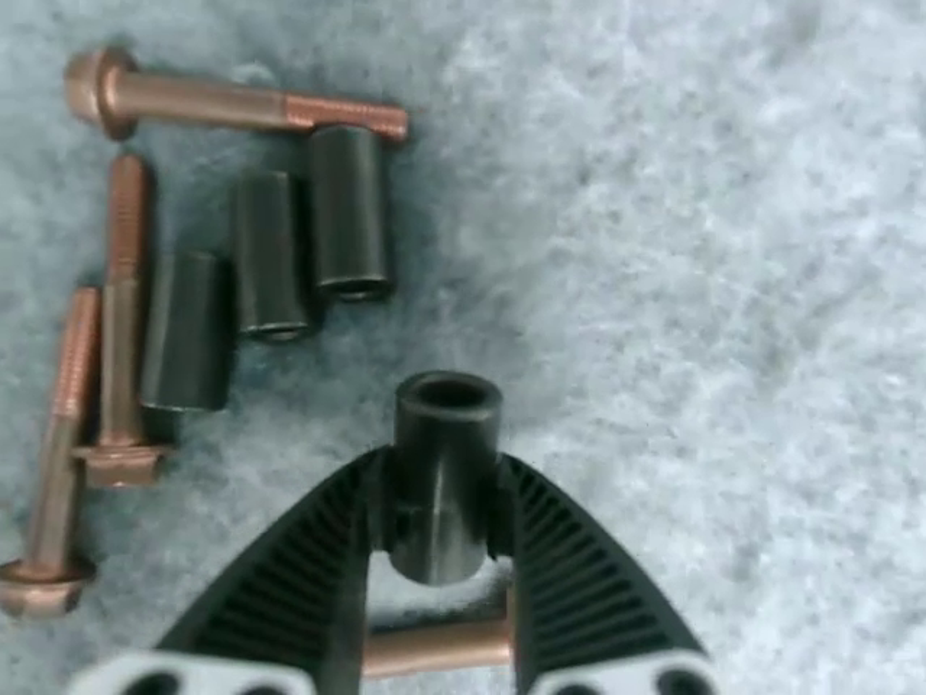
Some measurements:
Q: check: width of the black sleeve < 3 cm? True or false?
A: true
Q: What's the biggest dimension of the black sleeve?
A: 3.8 cm
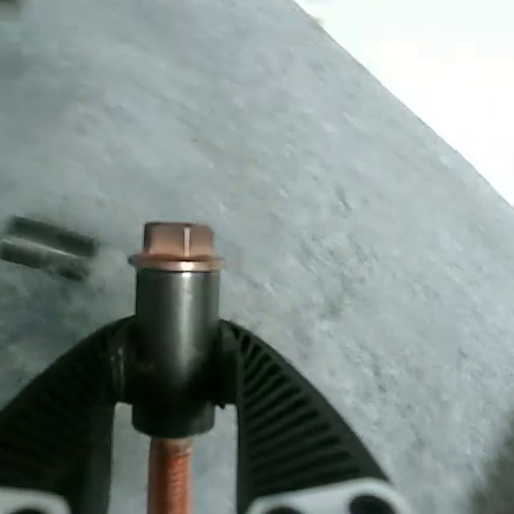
Q: check: width of the loose sleeve seen at x=49, y=248 < 3 cm? True or false?
A: true
Q: What's the biggest dimension of the loose sleeve seen at x=49, y=248?
A: 3.3 cm
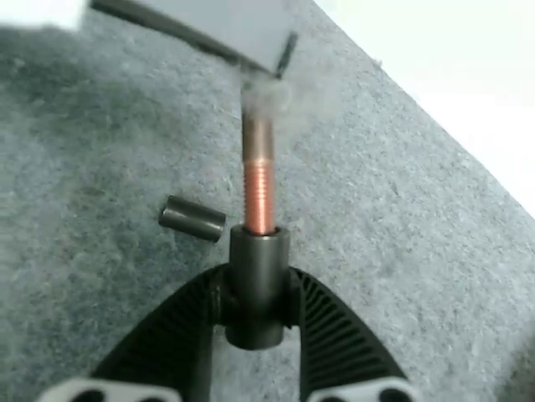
Q: check: width of the spare sleeve < 4 cm? True or false?
A: true
Q: What's the biggest dimension of the spare sleeve?
A: 3.4 cm
